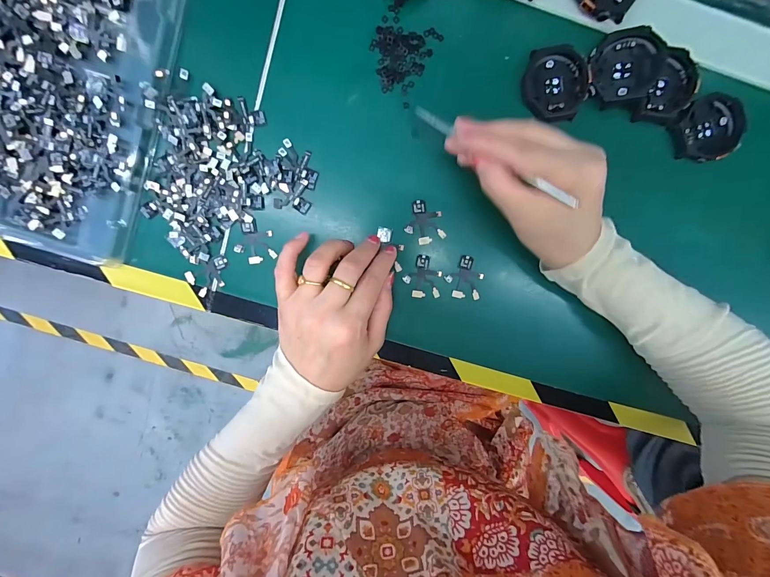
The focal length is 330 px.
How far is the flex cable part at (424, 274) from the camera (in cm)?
27.3
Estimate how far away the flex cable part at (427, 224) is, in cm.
26.9
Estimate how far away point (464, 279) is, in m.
0.273
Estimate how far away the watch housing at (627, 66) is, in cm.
24.9
